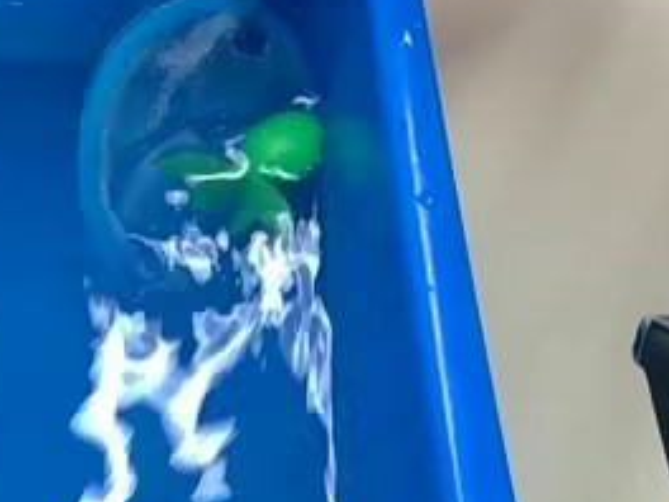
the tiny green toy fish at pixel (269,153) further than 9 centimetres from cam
yes
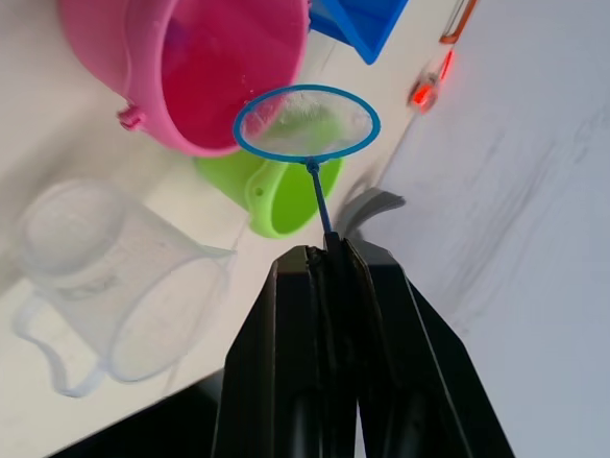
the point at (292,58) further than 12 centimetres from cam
yes
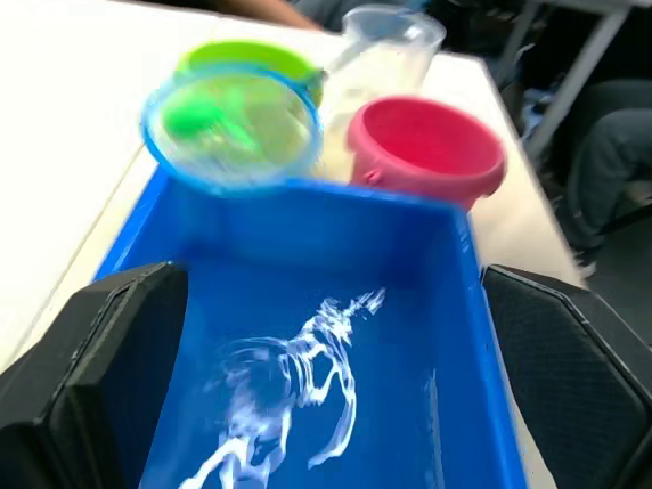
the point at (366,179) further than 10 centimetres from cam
yes
